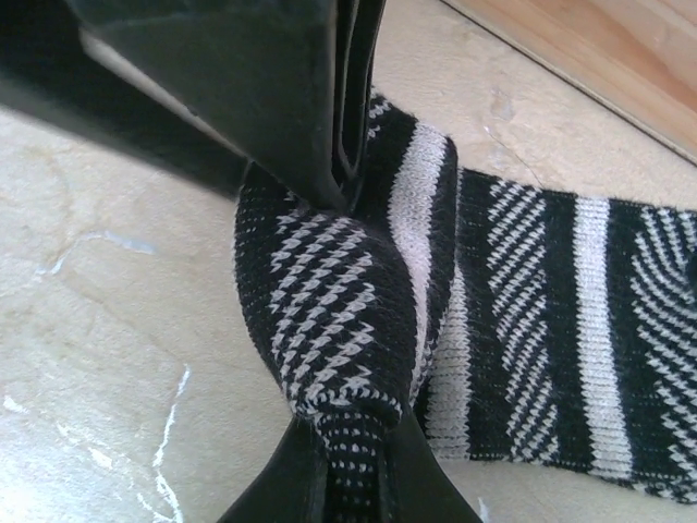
Check whether the distance from the camera to point column 601, row 415 is below 60 millimetres. (yes/no) Answer: No
Is the sock seen at column 327, row 305 farther from the camera than point column 33, row 226? (yes/no) Answer: No
Tell me which of point column 230, row 246 and point column 240, row 104 is more distant from the lens. Answer in a sentence. Answer: Point column 230, row 246 is more distant.
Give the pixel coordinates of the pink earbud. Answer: I can't tell, because I don't see any pink earbud.
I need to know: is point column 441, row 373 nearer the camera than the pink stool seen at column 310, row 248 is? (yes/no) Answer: I can't answer that: there isn't a pink stool in the photo.
